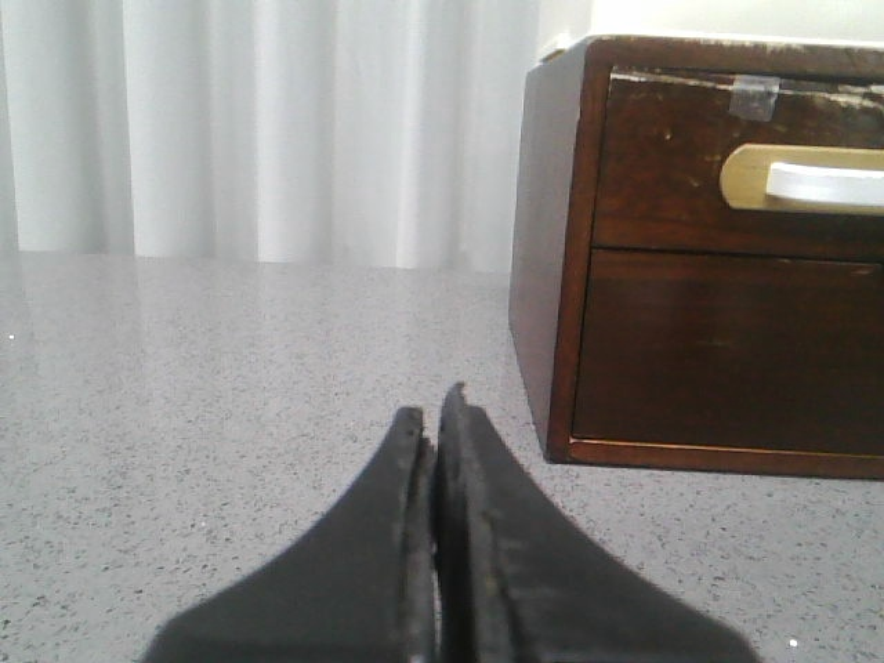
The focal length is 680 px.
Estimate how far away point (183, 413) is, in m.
0.400
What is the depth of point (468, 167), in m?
0.746
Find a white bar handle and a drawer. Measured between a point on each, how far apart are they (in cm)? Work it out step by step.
White bar handle: at (851, 187), depth: about 28.5 cm
Drawer: at (673, 120), depth: about 31.2 cm
Offset in the image plane: about 7.4 cm
Depth offset = 31.2 - 28.5 = 2.7 cm
Total distance = sqrt(offset in the image plane^2 + depth offset^2) = sqrt(7.4^2 + 2.7^2) = 7.9 cm
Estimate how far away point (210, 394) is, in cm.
42.8
